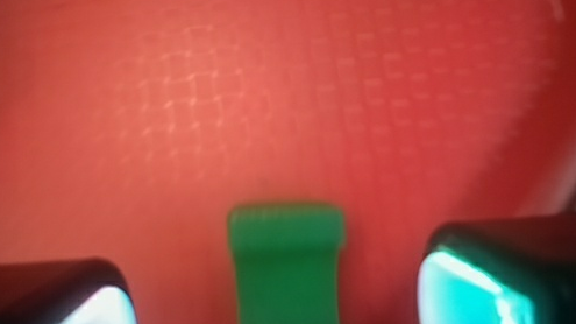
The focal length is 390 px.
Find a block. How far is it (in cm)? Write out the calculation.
Position in the image: (288, 309)
Opposite edges: (238, 316), (339, 310)
Span in pixels = √((339 − 238)² + (316 − 310)²) = 101 px
True span ≈ 2.8 cm
Depth = focal length × true span / span in pixels = 390 × 2.8 / 101 = 10.8 cm
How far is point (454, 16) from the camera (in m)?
0.136
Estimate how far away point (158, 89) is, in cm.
13.1
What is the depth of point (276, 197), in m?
0.127
